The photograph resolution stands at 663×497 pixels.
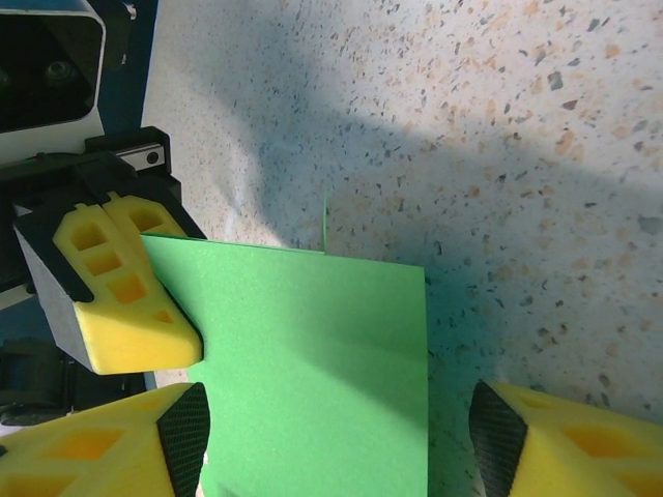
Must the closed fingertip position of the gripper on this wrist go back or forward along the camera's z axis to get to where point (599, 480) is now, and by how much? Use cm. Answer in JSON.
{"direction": "back", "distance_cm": 3.9}

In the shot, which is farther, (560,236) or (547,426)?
(560,236)

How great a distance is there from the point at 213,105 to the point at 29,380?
1.148 ft

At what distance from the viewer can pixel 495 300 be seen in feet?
0.346

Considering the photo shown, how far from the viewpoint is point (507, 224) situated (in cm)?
10.4

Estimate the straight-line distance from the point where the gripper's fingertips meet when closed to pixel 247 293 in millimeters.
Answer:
38

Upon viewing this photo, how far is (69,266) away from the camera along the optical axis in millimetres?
126

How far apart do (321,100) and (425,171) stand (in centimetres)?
7.7

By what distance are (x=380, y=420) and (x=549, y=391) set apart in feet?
0.130

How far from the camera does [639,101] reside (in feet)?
0.266

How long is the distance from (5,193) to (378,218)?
0.128m

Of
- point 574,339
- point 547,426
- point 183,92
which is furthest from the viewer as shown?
point 183,92

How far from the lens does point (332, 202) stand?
0.559 ft

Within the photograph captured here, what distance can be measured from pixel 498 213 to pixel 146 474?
3.80 inches

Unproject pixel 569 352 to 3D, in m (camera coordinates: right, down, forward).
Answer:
(0.053, 0.022, 0.089)

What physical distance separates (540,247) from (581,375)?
3.0 centimetres

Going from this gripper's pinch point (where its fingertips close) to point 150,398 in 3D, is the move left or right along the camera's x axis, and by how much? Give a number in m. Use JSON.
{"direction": "left", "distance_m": 0.038}

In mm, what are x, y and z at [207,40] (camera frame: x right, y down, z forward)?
(-106, -180, 341)

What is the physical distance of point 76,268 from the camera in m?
0.127

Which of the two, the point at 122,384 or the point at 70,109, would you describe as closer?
the point at 70,109

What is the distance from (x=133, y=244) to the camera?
14.0 cm

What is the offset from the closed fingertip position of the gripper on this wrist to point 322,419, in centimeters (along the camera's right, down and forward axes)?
(-0.4, 1.0, 1.6)

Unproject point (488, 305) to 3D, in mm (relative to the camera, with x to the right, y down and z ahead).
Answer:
(41, 14, 107)

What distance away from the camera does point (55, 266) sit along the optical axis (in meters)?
0.124

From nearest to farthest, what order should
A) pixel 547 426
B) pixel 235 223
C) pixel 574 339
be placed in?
pixel 547 426, pixel 574 339, pixel 235 223

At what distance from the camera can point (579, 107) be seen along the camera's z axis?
3.57 inches

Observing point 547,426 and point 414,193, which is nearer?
point 547,426
